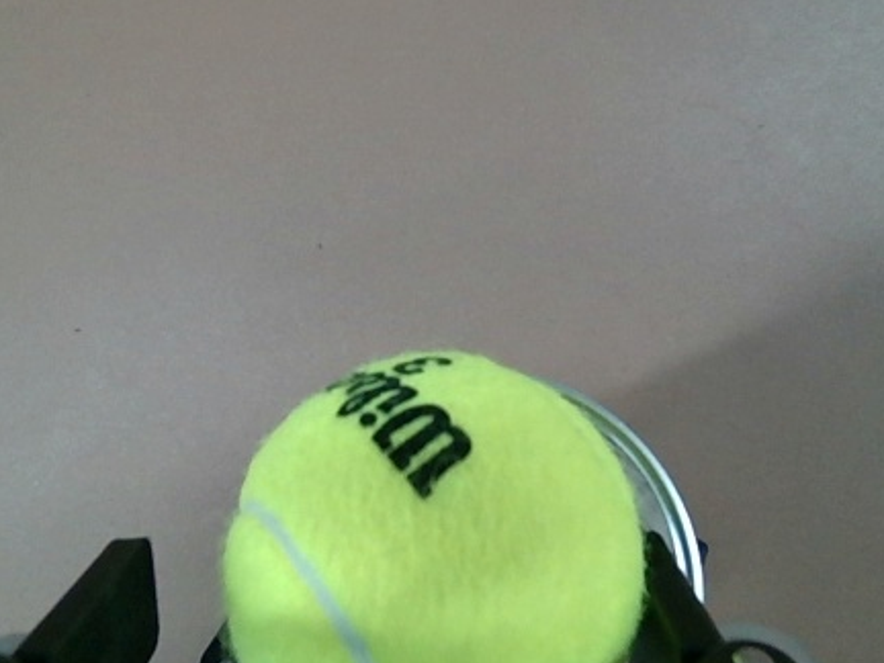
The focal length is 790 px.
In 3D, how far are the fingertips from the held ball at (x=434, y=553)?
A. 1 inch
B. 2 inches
B
